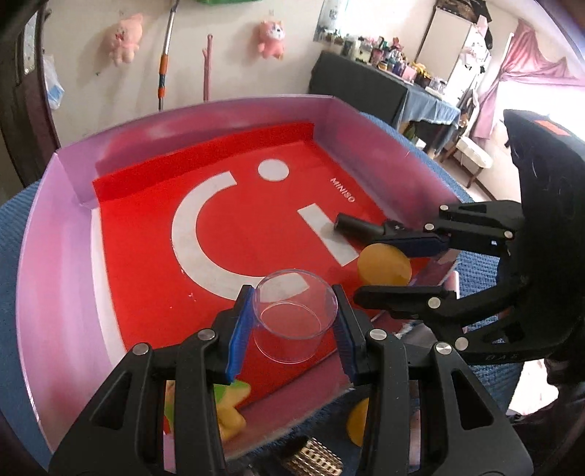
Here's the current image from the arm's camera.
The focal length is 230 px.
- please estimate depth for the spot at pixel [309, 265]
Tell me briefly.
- About 17.0cm from the camera.
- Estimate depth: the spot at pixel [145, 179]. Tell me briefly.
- Close to 17.3cm.
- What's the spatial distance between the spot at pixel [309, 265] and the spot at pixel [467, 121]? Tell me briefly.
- Close to 278.3cm.
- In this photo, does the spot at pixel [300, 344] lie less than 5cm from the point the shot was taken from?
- no
